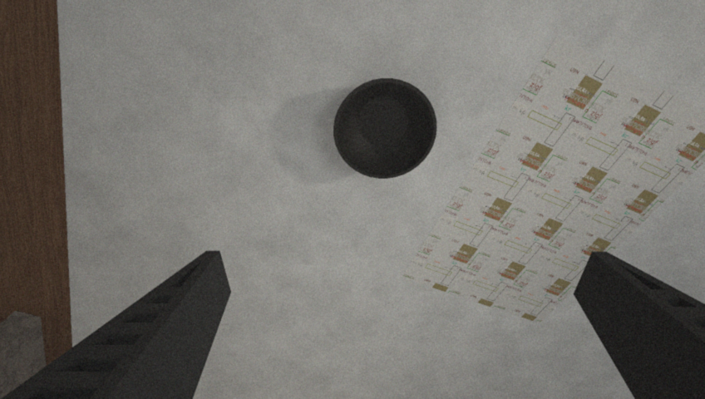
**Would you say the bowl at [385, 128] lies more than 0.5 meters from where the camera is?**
no

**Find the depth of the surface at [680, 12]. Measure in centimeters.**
27.3 centimeters

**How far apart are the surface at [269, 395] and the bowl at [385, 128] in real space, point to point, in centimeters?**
49.4 centimeters

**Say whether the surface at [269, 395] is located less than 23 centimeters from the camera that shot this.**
no

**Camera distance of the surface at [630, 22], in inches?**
10.9 inches

